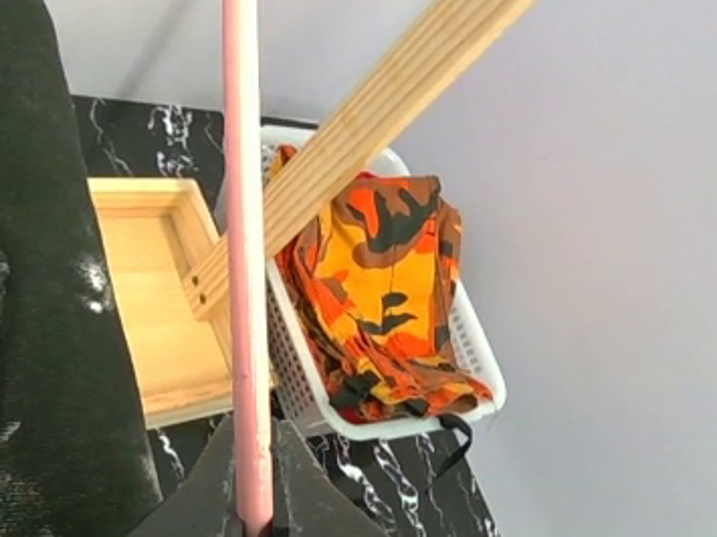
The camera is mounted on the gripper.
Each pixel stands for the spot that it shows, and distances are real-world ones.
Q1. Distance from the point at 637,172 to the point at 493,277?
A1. about 19.6 centimeters

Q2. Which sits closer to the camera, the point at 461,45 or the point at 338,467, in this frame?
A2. the point at 461,45

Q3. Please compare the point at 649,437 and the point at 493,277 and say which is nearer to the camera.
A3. the point at 649,437

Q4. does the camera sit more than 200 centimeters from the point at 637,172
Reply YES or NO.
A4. NO

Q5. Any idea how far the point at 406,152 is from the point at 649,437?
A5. about 44.9 centimeters

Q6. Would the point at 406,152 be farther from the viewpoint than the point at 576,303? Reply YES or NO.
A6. YES

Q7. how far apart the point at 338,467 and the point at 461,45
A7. about 44.7 centimeters

